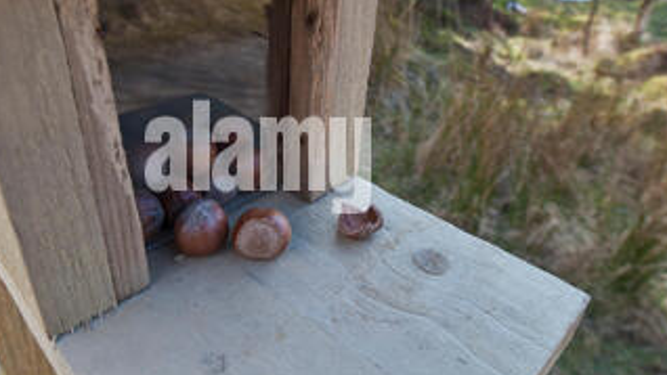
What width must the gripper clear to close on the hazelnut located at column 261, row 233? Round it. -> around 2 cm
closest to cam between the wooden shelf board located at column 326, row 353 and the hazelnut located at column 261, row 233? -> the wooden shelf board
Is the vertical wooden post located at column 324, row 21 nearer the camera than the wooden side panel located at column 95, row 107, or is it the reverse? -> the wooden side panel
